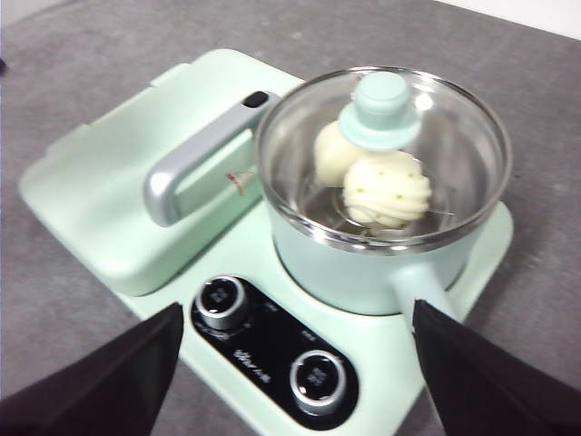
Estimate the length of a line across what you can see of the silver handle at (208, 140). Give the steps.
Actual size: about 11.5 cm
Endpoints: (149, 213), (242, 99)
Size in pixels = sqrt((242 - 149)^2 + (213 - 99)^2) = 147 px
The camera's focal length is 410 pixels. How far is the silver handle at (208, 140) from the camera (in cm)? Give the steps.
Depth = focal length * actual size / size in pixels = 410 * 11.5 / 147 = 32.1 cm
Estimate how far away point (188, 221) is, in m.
0.31
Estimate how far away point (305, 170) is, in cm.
30.4
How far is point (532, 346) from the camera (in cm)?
32.3
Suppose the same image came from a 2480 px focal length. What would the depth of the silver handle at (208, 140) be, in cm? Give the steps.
Depth = focal length * actual size / size in pixels = 2480 * 11.5 / 147 = 194.0 cm
